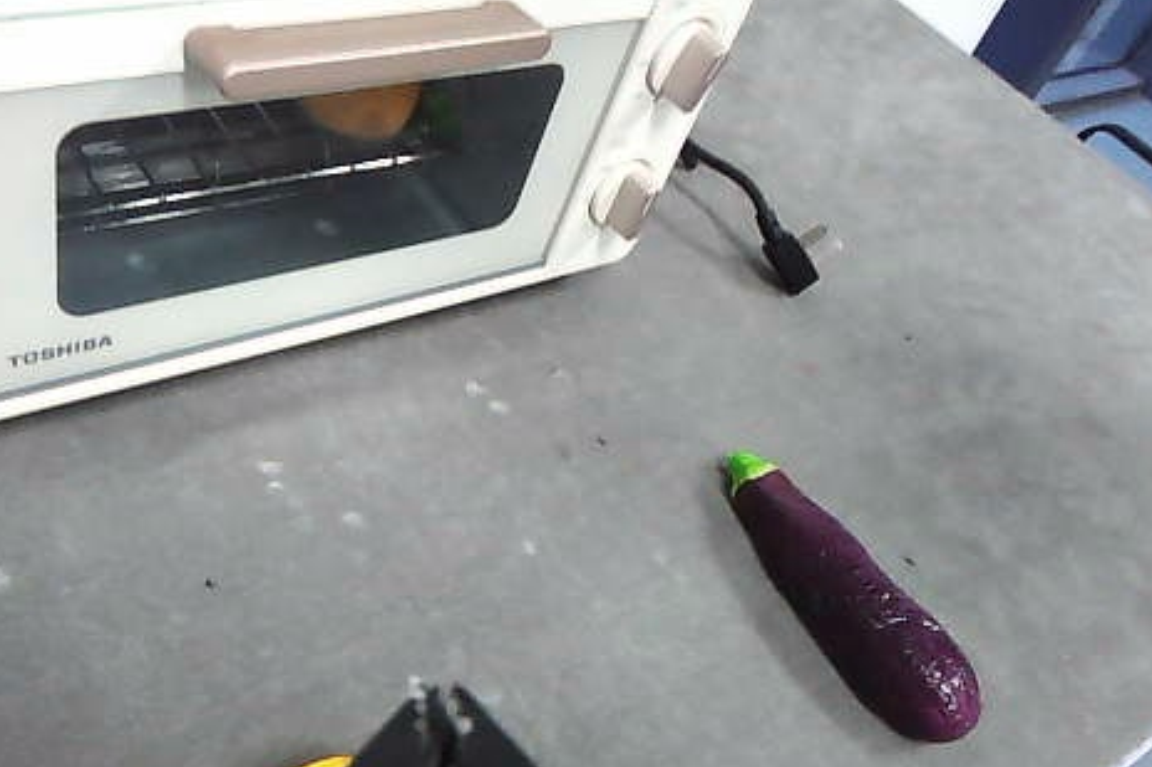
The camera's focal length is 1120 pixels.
Toward which side of the frame must the purple eggplant be moved to get to the beige handle? Say left or right. left
From what you can see, is the purple eggplant too wide to fit between fingers opened to 5.8 cm? no
In terms of width, is the beige handle larger than 4 cm? no
is the purple eggplant down or up from the beige handle in the frame down
